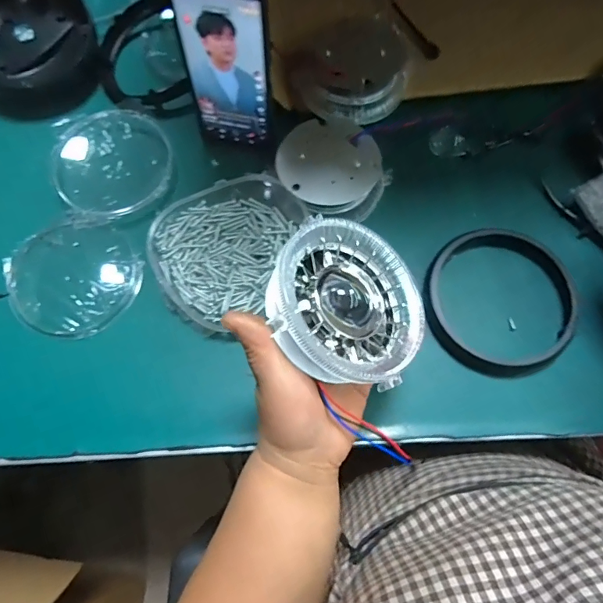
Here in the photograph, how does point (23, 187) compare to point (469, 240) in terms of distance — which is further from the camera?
point (23, 187)

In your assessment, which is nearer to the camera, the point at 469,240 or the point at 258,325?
the point at 258,325

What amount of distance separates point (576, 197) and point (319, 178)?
244 millimetres

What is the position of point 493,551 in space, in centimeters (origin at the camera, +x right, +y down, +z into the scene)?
(11.3, 14.7, 25.9)

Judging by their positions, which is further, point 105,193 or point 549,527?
point 105,193

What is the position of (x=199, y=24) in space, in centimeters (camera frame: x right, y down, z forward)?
(-8.2, -22.2, 35.3)

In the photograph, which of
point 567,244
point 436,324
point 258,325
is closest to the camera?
point 258,325

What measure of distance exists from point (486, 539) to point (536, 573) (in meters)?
0.030

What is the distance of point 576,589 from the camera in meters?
0.224

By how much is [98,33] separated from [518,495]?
0.608 meters

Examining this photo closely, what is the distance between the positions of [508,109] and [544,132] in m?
0.044

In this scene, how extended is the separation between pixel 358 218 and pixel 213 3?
0.217 metres

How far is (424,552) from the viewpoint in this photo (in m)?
0.278

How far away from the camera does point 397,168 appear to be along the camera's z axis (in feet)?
1.538

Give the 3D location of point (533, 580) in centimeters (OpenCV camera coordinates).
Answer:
(12.7, 15.3, 24.1)

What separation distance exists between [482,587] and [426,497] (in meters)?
0.112

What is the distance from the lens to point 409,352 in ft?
0.967

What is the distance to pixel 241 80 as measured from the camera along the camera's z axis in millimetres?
392

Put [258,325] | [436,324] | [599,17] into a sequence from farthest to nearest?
[599,17], [436,324], [258,325]

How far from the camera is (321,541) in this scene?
0.293 meters

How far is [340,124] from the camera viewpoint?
435 millimetres

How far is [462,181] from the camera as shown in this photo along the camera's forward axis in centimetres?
46.1

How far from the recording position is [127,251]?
42.5cm
